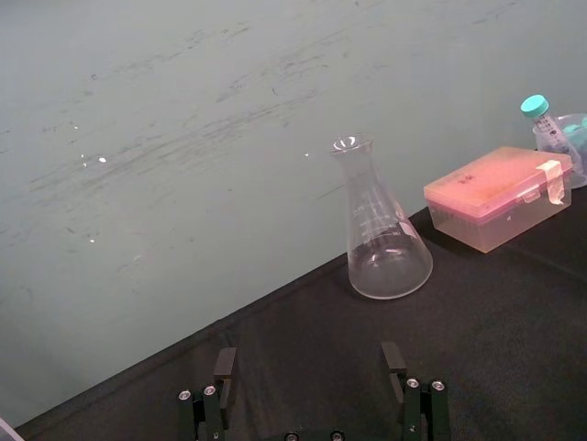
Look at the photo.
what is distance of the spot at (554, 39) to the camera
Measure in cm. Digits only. 68.5
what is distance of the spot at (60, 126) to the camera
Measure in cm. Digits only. 50.7
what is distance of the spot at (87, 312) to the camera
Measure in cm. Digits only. 59.2
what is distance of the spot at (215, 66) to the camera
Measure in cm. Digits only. 54.3
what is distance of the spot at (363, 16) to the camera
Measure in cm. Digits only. 58.1
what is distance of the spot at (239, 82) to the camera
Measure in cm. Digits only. 55.8
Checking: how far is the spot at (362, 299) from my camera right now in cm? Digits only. 35.2
